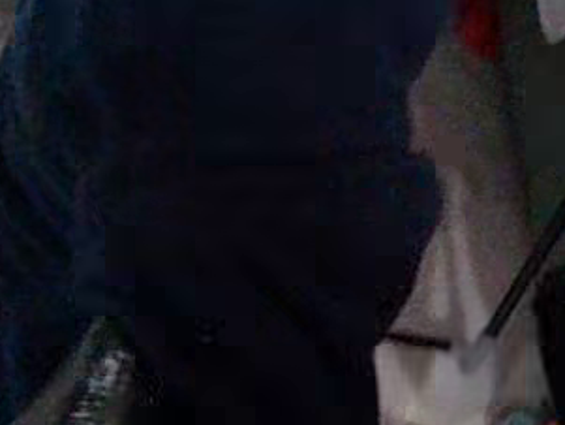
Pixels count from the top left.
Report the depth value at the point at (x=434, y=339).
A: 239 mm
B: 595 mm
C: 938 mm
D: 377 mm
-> C
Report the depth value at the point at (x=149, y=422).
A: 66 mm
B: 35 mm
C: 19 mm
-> A
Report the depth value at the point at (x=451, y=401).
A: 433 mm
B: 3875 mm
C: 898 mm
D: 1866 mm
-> C
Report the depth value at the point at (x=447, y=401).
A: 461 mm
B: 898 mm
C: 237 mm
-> B
